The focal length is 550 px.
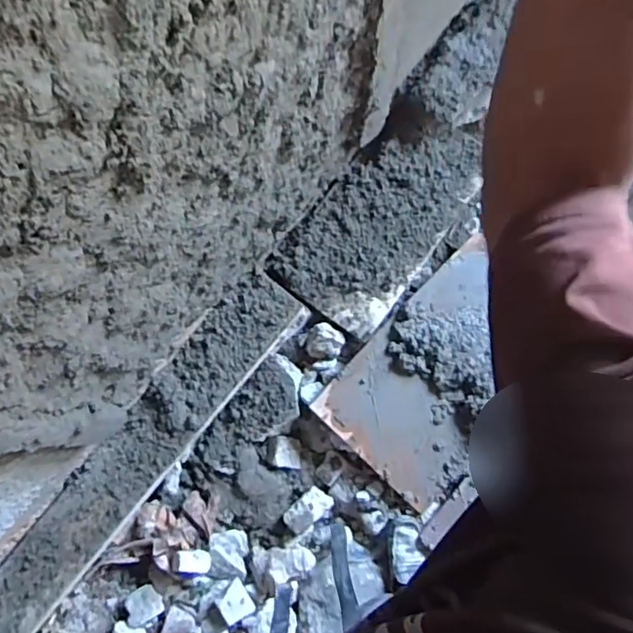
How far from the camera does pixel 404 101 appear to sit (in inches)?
55.45

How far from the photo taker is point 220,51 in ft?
2.042

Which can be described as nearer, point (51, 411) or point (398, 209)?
point (51, 411)

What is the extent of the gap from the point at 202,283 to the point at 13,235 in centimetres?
60.6

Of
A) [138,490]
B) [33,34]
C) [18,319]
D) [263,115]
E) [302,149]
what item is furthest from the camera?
[138,490]

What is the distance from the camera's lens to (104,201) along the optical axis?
0.629m

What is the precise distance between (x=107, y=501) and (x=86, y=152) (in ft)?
3.532

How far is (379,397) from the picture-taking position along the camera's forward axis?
1394 mm

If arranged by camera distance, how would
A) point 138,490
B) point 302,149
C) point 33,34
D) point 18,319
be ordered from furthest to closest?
point 138,490
point 302,149
point 18,319
point 33,34

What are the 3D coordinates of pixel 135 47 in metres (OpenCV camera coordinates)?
(-0.164, -0.243, 0.487)

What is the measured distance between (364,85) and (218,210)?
43.8 cm

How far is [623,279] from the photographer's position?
0.265 metres

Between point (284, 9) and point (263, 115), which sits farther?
point (263, 115)

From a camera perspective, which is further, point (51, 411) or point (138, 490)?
point (138, 490)

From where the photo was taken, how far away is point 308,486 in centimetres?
144.3

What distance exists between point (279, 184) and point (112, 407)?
58.6 cm

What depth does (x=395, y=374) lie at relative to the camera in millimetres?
1390

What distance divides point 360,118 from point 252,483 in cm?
94.6

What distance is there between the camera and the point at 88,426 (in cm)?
104.9

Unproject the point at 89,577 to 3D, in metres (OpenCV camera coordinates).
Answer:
(-0.599, 0.688, 1.441)

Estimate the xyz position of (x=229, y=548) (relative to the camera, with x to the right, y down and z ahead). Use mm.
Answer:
(-225, 599, 1417)

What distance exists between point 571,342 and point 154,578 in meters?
1.445

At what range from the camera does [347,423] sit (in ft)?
4.540
